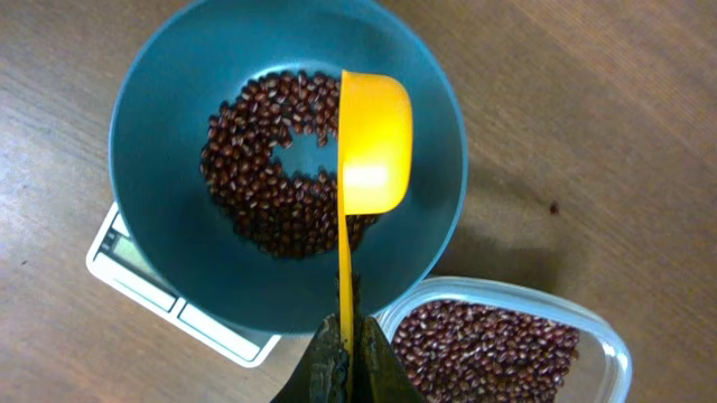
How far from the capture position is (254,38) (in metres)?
0.19

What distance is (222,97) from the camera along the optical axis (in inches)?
8.64

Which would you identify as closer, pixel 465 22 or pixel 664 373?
pixel 465 22

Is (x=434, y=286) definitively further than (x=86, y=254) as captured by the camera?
No

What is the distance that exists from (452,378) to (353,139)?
0.21 metres

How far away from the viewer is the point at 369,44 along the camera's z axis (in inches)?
7.45

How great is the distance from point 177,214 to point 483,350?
0.747 ft

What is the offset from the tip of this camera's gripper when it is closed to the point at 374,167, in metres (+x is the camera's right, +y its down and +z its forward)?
(0.008, -0.048, 0.042)

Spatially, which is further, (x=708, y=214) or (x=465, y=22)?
(x=708, y=214)

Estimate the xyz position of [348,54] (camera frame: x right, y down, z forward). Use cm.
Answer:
(-0.4, -8.4, 20.8)

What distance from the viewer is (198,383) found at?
0.30 metres

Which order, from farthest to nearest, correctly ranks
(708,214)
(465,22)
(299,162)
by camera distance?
1. (708,214)
2. (465,22)
3. (299,162)

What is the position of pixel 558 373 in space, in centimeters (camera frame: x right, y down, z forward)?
(14.7, 12.4, 26.0)

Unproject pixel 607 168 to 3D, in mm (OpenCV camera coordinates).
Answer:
(192, -25, 274)

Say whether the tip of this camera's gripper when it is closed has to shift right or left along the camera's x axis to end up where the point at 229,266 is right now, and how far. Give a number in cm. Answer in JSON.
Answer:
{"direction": "left", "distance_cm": 7.5}

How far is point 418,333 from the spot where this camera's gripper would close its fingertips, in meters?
0.17

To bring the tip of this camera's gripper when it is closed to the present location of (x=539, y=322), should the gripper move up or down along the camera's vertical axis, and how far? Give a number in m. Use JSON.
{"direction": "down", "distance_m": 0.053}

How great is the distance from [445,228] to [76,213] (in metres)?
0.28

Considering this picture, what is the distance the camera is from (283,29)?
0.19m

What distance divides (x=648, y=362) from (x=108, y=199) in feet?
1.49

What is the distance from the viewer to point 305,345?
296 mm

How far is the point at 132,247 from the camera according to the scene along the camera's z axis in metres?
0.26

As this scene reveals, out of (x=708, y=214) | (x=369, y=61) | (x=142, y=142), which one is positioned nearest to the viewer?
(x=142, y=142)

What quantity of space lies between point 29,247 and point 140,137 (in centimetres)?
19.2

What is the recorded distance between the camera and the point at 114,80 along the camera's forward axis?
261 mm

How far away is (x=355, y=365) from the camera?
0.07 m

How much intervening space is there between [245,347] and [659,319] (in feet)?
1.10
